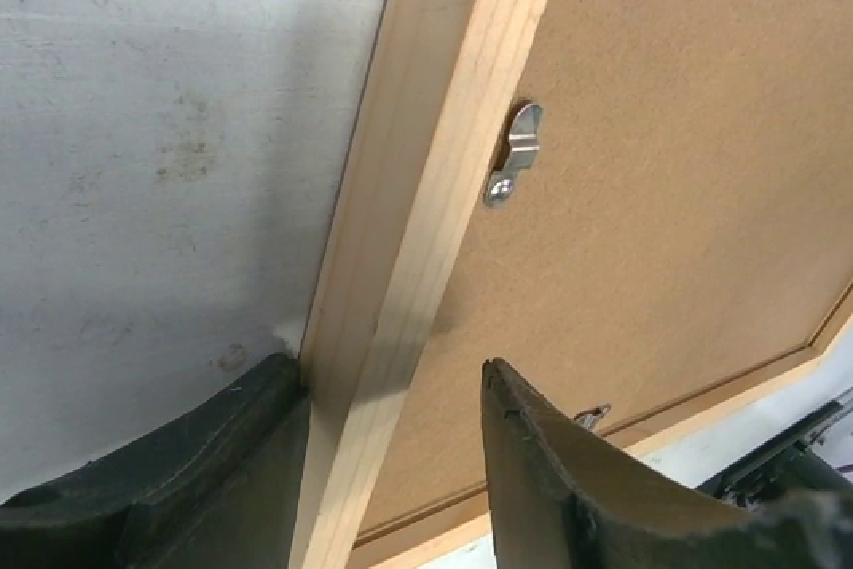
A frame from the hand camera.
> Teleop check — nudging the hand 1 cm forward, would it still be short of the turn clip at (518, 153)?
yes
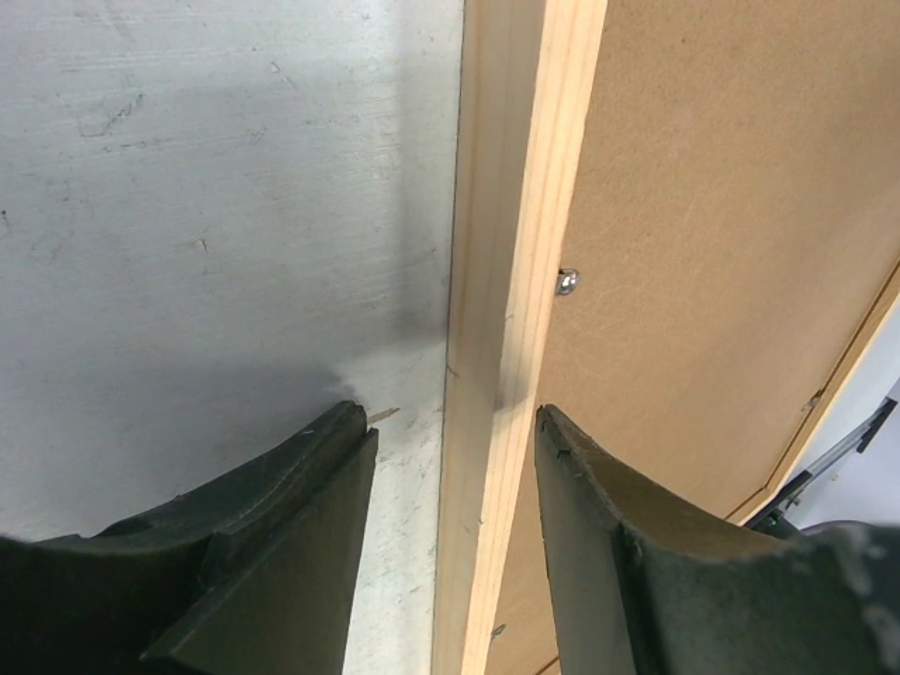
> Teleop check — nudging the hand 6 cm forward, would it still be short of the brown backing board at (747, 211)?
yes
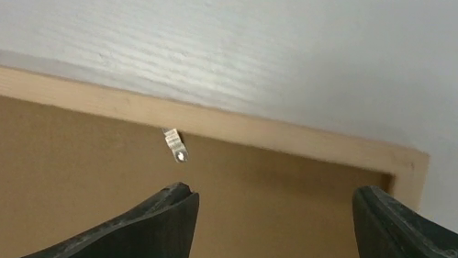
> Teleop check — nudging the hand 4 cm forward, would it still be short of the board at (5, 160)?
yes
